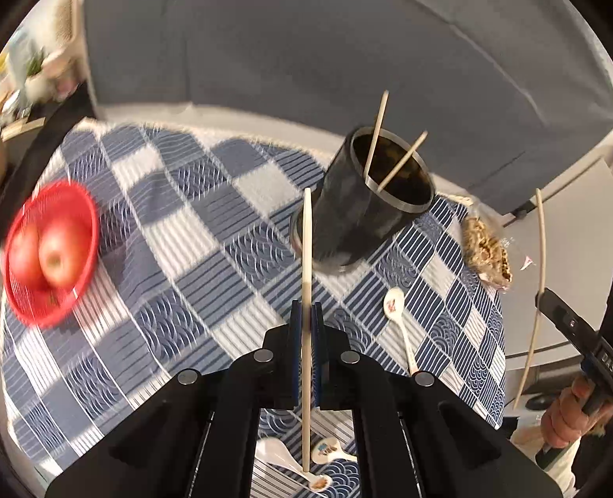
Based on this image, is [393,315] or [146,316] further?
[393,315]

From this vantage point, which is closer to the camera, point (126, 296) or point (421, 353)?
point (126, 296)

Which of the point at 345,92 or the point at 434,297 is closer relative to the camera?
the point at 345,92

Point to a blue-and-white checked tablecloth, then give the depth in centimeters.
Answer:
(179, 237), 27.0 centimeters

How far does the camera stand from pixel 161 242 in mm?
259

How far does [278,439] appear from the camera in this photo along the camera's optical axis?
216mm

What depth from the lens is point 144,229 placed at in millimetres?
254

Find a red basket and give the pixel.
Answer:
[49,245]

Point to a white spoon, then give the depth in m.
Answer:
(399, 324), 0.327 m

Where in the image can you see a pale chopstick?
(307, 249)

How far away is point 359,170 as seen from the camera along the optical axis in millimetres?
187

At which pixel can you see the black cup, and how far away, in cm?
[356,225], 22.4 cm

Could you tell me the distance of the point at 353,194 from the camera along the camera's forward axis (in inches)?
7.97

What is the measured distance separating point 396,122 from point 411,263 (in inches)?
10.21

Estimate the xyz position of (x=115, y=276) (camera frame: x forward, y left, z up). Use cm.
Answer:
(22.1, 22.6, -3.2)

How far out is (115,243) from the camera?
9.19 inches

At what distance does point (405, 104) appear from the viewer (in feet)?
1.131

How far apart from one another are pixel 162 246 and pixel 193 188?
0.305 ft

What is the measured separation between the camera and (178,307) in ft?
0.786

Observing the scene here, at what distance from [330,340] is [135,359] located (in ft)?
0.787

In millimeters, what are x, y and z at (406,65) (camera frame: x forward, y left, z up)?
(273, -157, 285)
